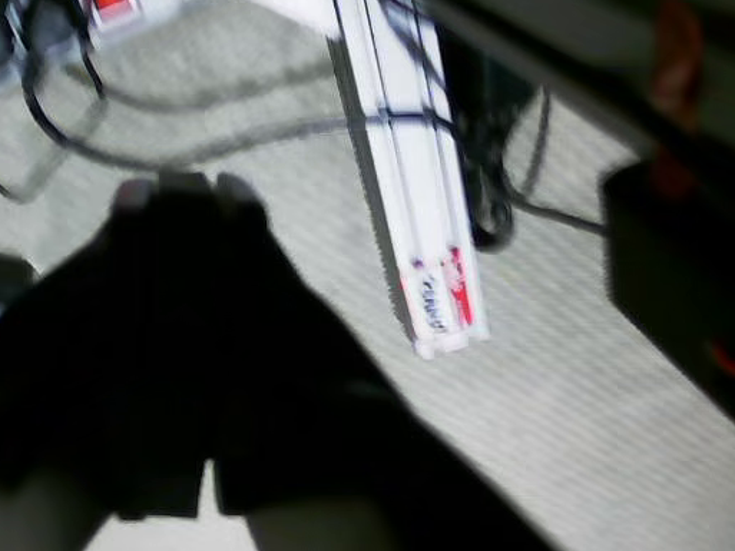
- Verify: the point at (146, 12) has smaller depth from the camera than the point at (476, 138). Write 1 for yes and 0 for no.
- 1
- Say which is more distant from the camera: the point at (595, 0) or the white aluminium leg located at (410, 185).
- My answer is the white aluminium leg located at (410, 185).
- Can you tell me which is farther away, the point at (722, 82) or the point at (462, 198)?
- The point at (462, 198).
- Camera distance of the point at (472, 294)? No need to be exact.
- 64 centimeters.
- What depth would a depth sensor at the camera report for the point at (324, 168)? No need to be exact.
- Approximately 57 centimeters.
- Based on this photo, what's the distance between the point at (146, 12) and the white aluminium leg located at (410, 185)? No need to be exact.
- I'd say 23 centimeters.
